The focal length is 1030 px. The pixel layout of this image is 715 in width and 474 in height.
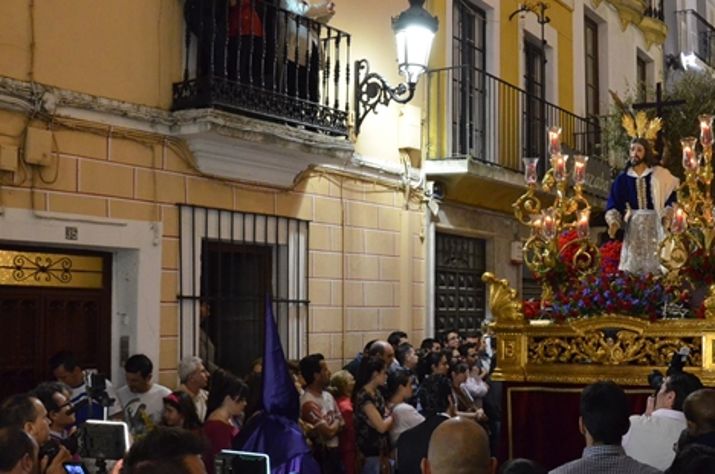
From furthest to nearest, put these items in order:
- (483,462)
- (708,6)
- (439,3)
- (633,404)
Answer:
(708,6)
(439,3)
(633,404)
(483,462)

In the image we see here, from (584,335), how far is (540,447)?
1.00m

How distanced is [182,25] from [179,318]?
8.44 feet

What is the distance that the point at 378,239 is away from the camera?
11692 mm

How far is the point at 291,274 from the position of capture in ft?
33.8

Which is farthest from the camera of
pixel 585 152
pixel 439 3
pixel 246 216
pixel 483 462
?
pixel 585 152

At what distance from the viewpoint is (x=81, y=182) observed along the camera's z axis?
8374 millimetres

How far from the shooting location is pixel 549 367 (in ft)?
27.3

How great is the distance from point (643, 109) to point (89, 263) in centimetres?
524

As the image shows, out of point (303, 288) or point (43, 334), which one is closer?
point (43, 334)

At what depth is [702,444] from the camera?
14.3 feet

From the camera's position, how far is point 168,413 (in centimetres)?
654

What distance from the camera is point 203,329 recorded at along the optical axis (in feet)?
31.0

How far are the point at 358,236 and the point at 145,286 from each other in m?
3.13

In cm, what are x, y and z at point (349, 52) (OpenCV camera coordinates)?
(-8, -191, 1088)

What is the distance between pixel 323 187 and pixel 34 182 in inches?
135

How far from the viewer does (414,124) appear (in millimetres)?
12349

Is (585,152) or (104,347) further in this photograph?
(585,152)

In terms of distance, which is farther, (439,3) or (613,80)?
(613,80)

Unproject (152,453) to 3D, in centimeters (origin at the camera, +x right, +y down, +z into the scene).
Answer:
(-59, 62, 302)

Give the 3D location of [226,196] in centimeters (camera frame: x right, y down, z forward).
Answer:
(-118, -37, 959)

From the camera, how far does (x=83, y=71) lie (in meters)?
8.47

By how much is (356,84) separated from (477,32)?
3.98 meters
